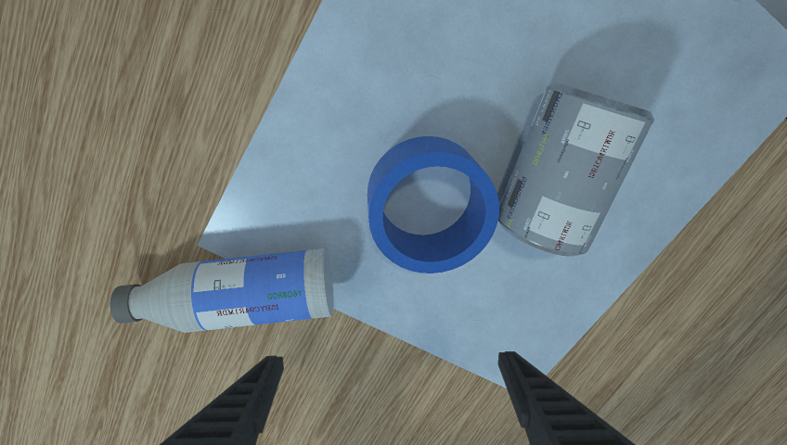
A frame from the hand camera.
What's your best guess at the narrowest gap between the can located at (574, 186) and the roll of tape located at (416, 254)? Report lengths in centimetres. 0.4 cm
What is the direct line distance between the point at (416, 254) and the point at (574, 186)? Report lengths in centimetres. 12.5 cm
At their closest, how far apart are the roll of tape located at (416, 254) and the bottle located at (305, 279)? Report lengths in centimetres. 4.4 cm
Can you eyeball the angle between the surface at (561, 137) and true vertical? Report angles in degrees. 40°
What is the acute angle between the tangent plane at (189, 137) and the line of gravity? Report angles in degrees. 90°
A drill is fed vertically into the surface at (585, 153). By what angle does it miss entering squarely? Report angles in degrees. 21°
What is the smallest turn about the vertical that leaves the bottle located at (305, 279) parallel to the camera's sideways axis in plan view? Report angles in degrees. 5°
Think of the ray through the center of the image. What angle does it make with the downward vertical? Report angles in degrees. 24°
